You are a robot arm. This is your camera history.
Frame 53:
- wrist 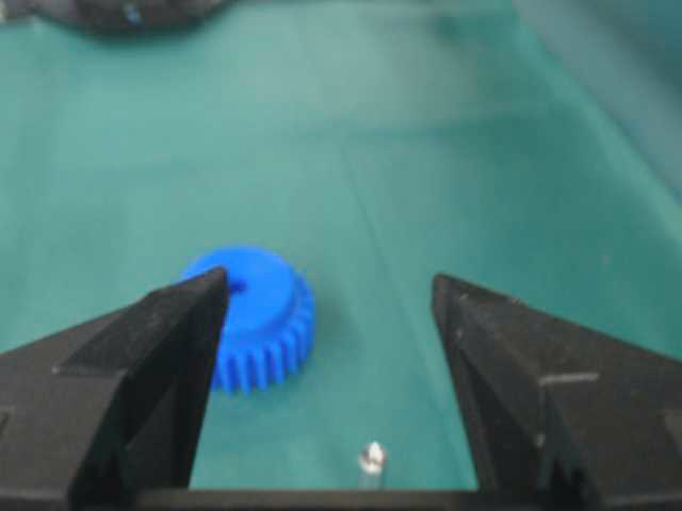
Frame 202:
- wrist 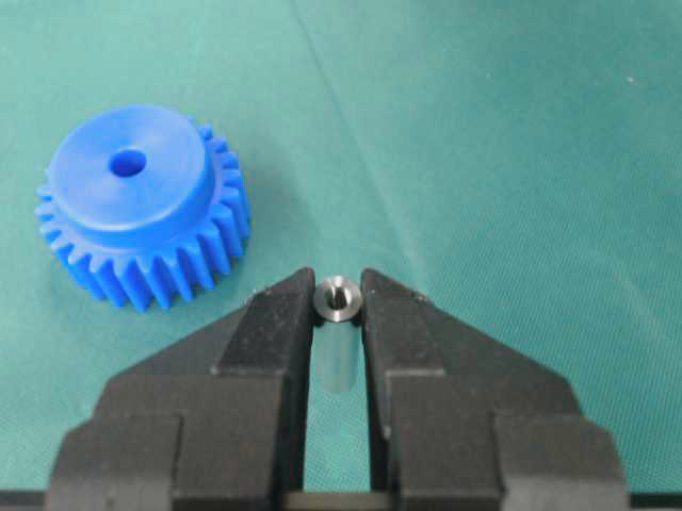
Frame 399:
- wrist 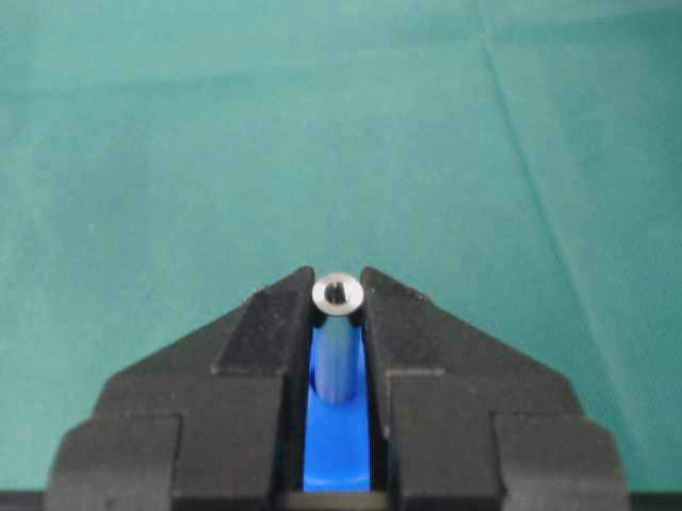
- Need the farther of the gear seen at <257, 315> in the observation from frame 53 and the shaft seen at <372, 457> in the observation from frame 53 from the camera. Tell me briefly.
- My answer is the gear.
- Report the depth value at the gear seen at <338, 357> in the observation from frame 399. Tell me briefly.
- It's about 15.7 cm away.
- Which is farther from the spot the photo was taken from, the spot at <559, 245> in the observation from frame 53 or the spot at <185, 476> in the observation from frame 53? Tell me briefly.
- the spot at <559, 245> in the observation from frame 53
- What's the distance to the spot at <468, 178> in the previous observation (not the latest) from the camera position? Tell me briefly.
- The camera is 30.3 cm from the spot at <468, 178> in the previous observation (not the latest).
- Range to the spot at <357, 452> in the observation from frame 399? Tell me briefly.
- That's 18.6 cm.
